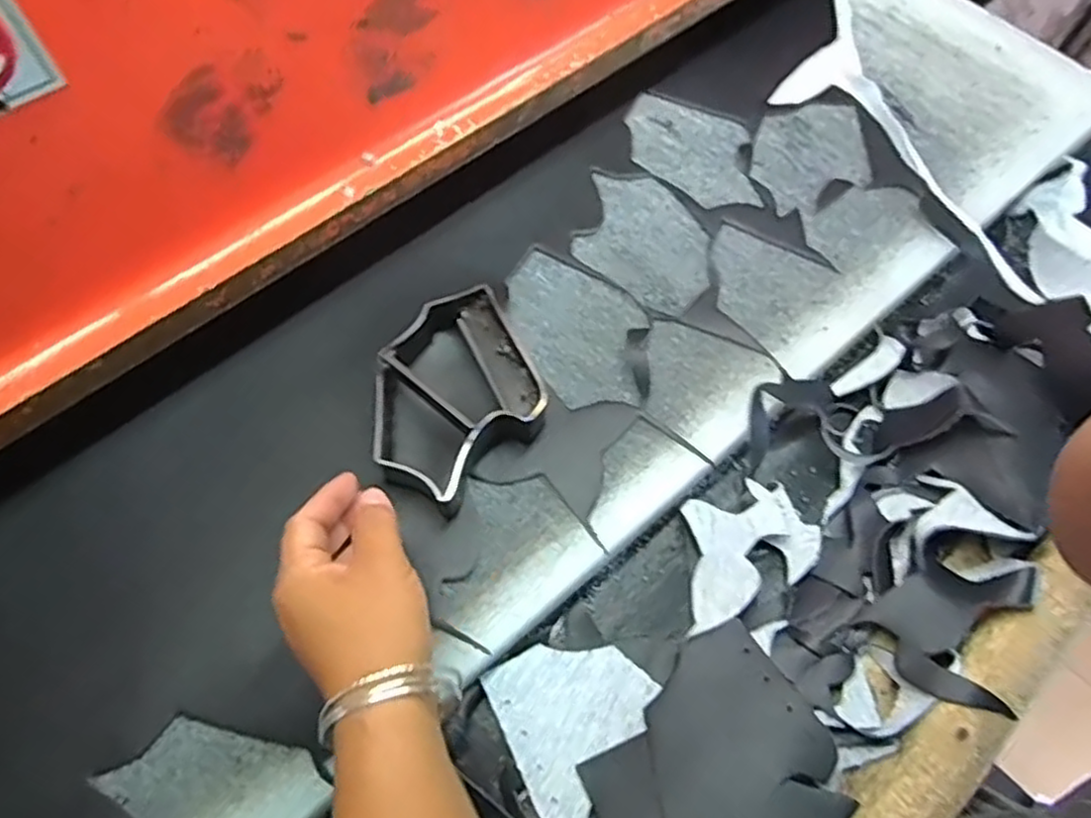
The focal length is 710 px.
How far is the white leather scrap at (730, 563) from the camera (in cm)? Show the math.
Edges: (782, 485), (690, 635)
True size ≈ 11.7 cm
Apparent size = √((782 - 690)² + (635 - 485)²) = 176 px
Depth = focal length · true size / apparent size = 710 · 11.7 / 176 = 47.2 cm
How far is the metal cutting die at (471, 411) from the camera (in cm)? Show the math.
Edges: (376, 465), (514, 335)
True size ≈ 12.4 cm
Apparent size = √((514 - 376)² + (465 - 335)²) = 190 px
Depth = focal length · true size / apparent size = 710 · 12.4 / 190 = 46.3 cm
